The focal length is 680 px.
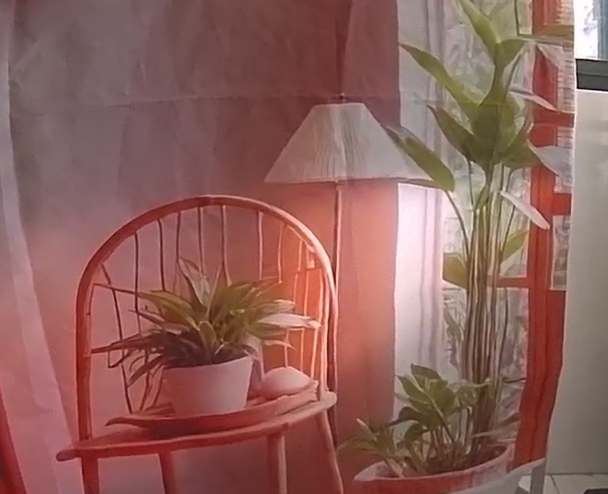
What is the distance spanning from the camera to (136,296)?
0.96 meters

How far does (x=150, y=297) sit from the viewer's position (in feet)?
3.19

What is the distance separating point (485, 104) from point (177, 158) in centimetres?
52.2

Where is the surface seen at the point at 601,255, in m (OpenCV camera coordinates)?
(0.687, -0.001, 1.506)

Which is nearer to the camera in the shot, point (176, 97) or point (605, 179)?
point (176, 97)

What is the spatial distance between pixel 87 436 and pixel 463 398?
668mm

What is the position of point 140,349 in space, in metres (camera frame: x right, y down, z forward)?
(-0.241, 0.142, 0.981)

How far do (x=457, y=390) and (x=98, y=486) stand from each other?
652 millimetres

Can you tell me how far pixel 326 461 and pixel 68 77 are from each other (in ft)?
2.45

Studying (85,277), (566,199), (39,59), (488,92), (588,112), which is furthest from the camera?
(588,112)

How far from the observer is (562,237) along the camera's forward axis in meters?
1.24

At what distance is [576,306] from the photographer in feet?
5.00

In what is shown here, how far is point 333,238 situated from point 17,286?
47.7 cm

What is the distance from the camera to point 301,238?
1.05m

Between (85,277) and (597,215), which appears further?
(597,215)

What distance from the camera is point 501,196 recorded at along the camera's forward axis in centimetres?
117.5

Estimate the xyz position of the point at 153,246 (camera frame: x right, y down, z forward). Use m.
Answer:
(-0.212, -0.006, 0.962)

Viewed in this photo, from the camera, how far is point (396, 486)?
119.8 centimetres

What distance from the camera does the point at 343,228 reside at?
3.516 ft

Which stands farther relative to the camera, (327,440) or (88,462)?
(327,440)

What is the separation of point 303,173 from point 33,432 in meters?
0.55

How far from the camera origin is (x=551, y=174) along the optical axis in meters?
1.21

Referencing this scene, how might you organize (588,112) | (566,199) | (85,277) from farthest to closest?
(588,112), (566,199), (85,277)
